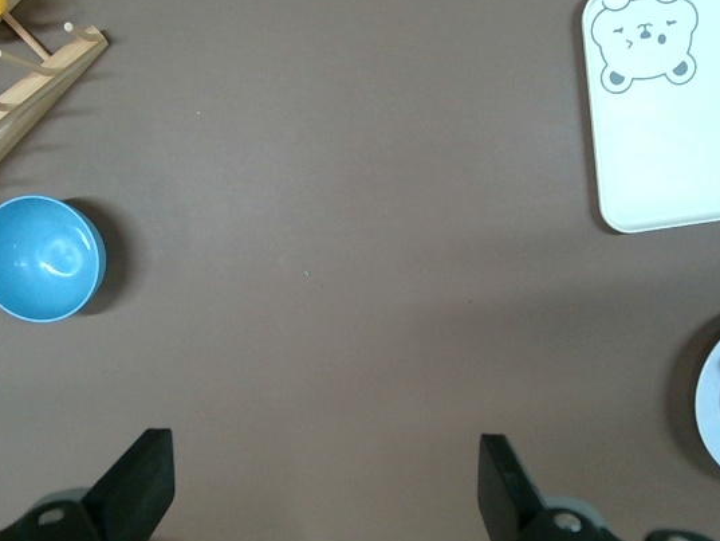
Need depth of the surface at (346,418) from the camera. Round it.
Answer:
24 in
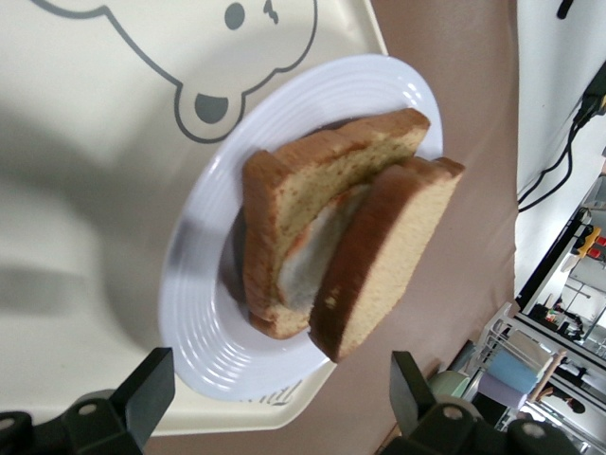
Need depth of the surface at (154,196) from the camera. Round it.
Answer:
7 in
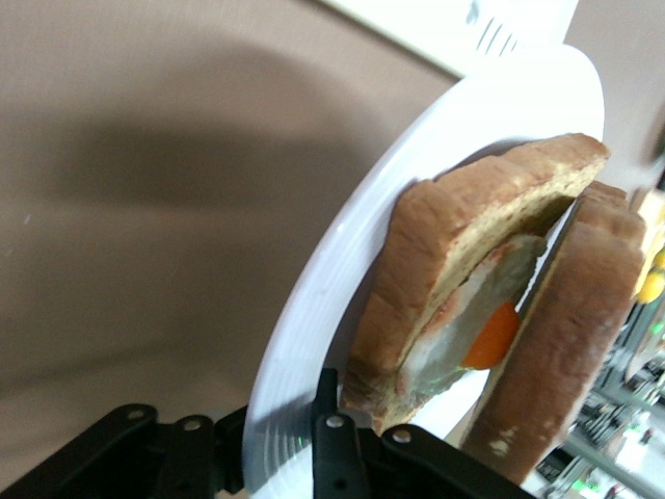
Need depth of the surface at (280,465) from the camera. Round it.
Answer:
5 in
